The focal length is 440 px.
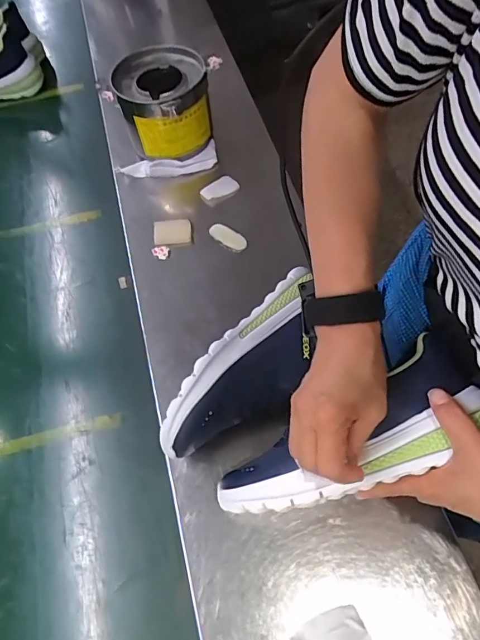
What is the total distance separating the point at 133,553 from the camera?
47.3 centimetres

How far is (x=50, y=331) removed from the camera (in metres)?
0.60

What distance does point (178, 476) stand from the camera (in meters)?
0.48

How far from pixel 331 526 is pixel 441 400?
0.20 meters

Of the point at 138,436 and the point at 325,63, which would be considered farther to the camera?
the point at 138,436

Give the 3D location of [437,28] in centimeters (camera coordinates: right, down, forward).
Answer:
(11.2, -16.5, 24.7)

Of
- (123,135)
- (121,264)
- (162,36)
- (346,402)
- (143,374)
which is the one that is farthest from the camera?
(162,36)

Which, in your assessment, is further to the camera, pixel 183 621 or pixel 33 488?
pixel 33 488

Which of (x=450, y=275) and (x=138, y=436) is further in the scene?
(x=138, y=436)

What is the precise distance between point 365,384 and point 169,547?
311mm

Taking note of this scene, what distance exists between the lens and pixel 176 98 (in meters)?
0.62

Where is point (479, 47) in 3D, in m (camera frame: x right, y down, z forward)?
(0.121, -0.138, 0.221)

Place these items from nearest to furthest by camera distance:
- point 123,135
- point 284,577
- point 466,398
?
point 466,398
point 284,577
point 123,135

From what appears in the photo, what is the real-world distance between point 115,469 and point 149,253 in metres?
0.29

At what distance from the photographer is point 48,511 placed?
493mm

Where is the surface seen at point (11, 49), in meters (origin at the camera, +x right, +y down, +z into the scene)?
(-0.431, -0.509, 0.822)

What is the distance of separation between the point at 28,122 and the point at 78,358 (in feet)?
2.05

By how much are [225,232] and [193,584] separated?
43.6cm

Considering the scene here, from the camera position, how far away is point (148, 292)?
600mm

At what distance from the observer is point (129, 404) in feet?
1.80

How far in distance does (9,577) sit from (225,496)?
0.856ft

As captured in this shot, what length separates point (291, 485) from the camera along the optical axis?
1.193ft

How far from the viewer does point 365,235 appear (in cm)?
33.1
